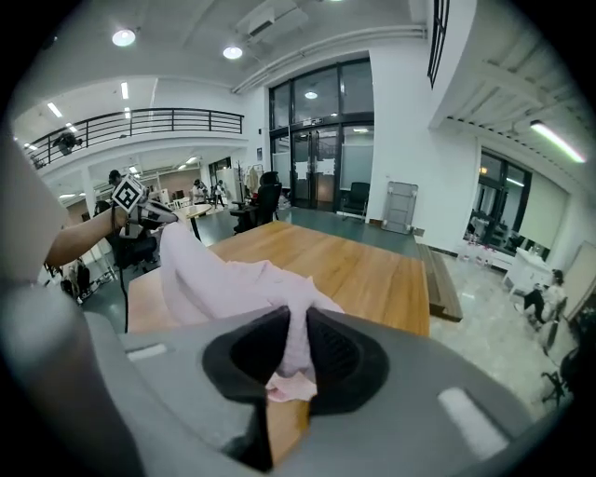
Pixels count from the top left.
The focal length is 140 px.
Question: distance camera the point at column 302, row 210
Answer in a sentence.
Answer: The point at column 302, row 210 has a depth from the camera of 456.1 cm.

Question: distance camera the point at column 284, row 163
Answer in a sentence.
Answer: The point at column 284, row 163 has a depth from the camera of 454.3 cm.

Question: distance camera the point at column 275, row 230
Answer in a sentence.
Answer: The point at column 275, row 230 has a depth from the camera of 92.3 cm.

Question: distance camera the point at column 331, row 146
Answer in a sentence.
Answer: The point at column 331, row 146 has a depth from the camera of 349.1 cm.

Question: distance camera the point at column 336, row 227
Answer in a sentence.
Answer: The point at column 336, row 227 has a depth from the camera of 317.5 cm.

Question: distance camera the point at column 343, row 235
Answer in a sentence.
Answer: The point at column 343, row 235 has a depth from the camera of 280.4 cm.

